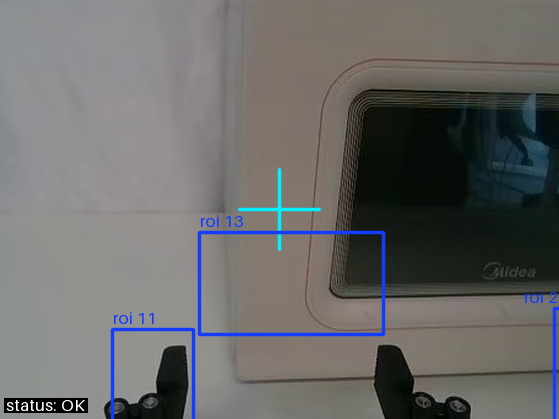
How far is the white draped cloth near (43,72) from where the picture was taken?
48.4 centimeters

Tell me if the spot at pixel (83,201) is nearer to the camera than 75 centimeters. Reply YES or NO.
YES

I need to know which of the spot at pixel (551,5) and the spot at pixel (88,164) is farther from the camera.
The spot at pixel (88,164)

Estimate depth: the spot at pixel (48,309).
38.2 centimeters

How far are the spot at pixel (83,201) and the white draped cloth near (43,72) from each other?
14.7 centimeters

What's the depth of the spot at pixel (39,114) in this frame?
50.0 centimeters

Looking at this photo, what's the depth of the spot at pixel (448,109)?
25.2 centimeters

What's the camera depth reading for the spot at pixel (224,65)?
50.2 centimeters

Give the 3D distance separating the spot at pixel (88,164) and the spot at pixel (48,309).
19.9 centimeters

